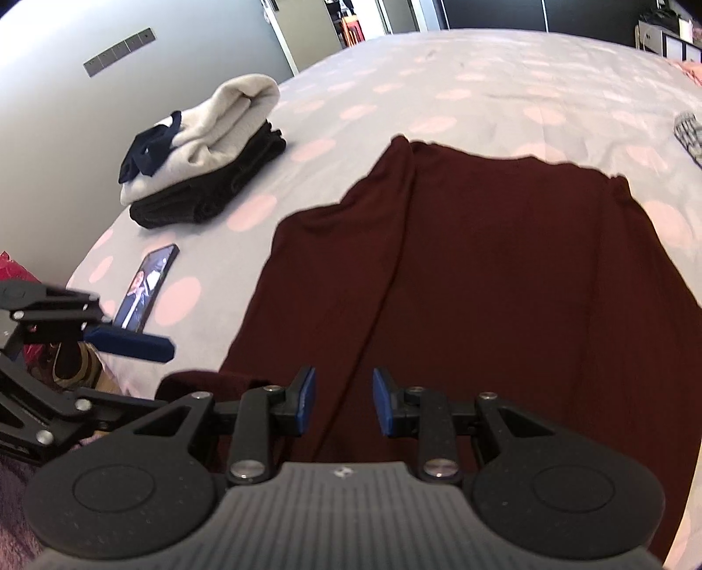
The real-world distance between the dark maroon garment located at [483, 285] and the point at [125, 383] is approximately 0.391 m.
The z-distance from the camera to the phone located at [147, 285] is 0.389 m.
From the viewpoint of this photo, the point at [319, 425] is 0.207 m away.
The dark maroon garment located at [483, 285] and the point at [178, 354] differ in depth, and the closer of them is the dark maroon garment located at [483, 285].
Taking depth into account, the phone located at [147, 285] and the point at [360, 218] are 0.300 m apart.
